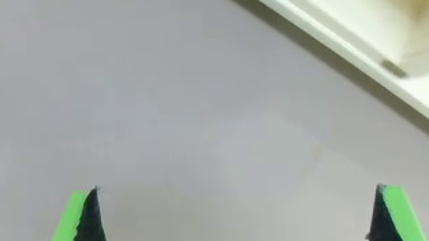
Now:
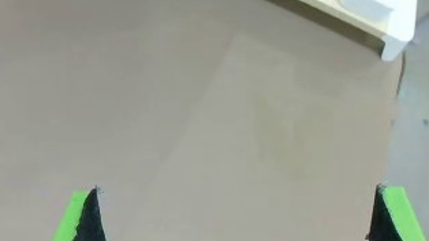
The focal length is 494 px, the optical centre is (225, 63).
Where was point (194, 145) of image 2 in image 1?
out of view
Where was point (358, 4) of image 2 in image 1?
out of view
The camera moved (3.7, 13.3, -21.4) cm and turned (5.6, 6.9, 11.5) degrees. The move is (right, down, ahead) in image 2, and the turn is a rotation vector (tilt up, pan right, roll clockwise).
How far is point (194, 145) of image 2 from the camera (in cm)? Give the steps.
Match in image 1: out of view, so can't triangulate
Depth by eye ≈ 54.0 cm
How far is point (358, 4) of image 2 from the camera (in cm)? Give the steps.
Match in image 1: out of view, so can't triangulate
Depth by eye ≈ 59.3 cm
